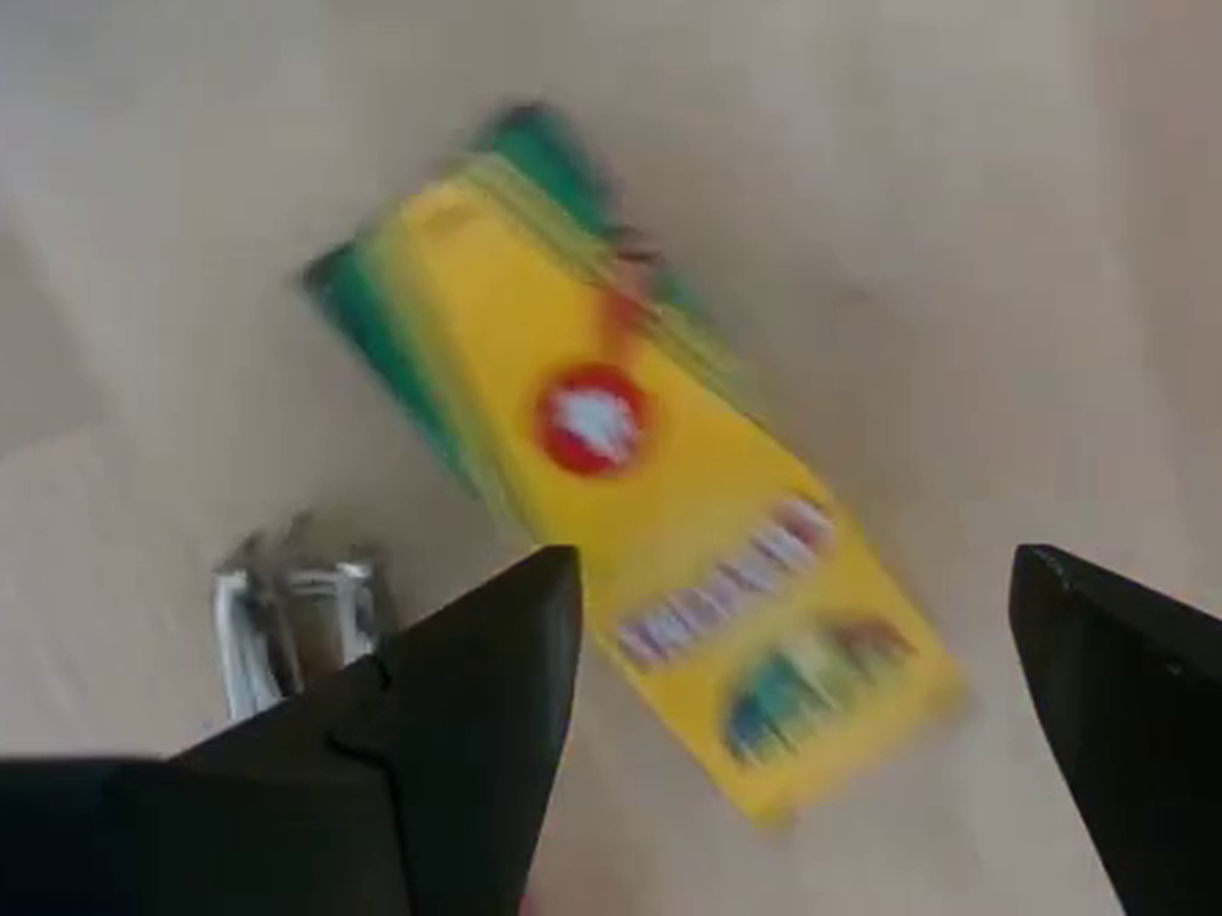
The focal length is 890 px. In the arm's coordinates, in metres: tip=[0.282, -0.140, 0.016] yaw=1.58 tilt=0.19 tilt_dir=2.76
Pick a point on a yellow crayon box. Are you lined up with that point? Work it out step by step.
Yellow crayon box: at (638, 575)
Spot straight below the gripper: (783, 550)
Gap right in the image ≈ -0.019 m
Gap up in the image ≈ -0.003 m
Image right, in the arm's axes = (cos(yaw), sin(yaw)) = (cos(1.58), sin(1.58)) = (-0.009, 1.000)
Image up, in the arm's axes = (-sin(yaw), cos(yaw)) = (-1.000, -0.009)
Move = gap right × image right + gap up × image up = -0.019 × (-0.009, 1.000) + (-0.003) × (-1.000, -0.009) = (0.003, -0.019) m
Goal = tip + move = (0.282, -0.140) + (0.003, -0.019) = (0.285, -0.159) m
Distance to move = √(0.003² + (-0.019)²) = 0.019 m
Lined up (within 0.02 m)? 0.019 < 0.02, so yes
